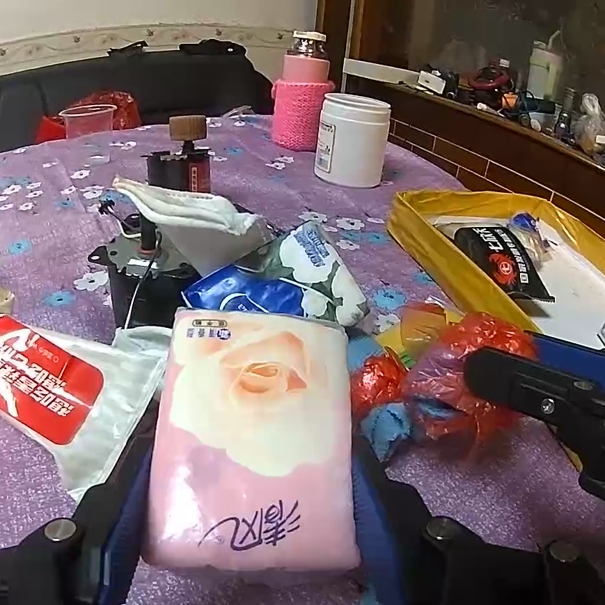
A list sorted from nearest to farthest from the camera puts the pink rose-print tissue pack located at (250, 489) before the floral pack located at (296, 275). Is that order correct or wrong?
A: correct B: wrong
A
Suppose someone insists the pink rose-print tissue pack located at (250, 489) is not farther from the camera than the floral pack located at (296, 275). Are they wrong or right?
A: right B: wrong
A
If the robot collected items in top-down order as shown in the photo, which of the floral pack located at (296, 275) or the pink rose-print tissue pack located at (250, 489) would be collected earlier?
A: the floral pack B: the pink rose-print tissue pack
A
